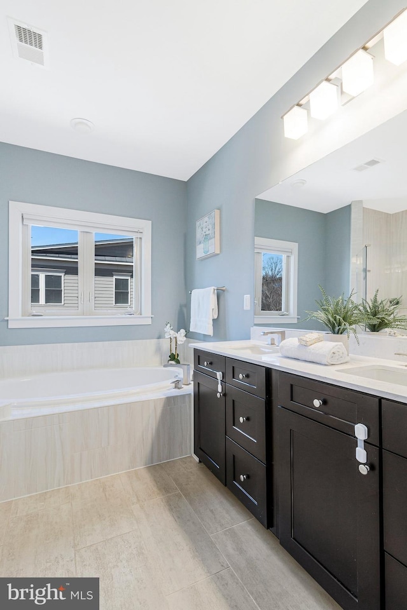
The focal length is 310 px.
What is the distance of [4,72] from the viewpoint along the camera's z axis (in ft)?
6.13

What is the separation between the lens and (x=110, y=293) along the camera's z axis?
318 centimetres

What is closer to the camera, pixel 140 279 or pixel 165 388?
pixel 165 388

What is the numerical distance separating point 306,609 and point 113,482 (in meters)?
1.30

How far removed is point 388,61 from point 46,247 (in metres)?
2.81

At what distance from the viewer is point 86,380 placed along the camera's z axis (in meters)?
2.83

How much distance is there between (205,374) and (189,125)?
188cm

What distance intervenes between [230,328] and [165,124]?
1.68m

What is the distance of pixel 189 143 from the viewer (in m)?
2.64

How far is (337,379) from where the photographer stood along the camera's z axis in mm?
1059

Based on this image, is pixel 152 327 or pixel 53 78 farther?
pixel 152 327

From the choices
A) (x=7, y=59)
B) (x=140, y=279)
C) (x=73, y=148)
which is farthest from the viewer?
(x=140, y=279)

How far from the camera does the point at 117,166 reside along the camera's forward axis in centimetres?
307

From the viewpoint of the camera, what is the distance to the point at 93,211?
3.00 metres

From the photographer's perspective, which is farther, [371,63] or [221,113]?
[221,113]

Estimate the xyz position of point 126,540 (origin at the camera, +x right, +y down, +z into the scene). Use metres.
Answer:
(-0.37, 1.14, 1.50)

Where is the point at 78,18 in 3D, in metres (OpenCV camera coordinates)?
(-0.62, -1.42, 1.54)

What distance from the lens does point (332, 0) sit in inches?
56.9

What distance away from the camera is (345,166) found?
1.57 meters

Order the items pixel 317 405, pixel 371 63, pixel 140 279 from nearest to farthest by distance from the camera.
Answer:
pixel 317 405, pixel 371 63, pixel 140 279

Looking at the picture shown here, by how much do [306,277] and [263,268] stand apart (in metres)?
0.39

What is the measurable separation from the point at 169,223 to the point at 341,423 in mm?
2759

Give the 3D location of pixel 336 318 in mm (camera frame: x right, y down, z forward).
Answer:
(658, 68, 1535)
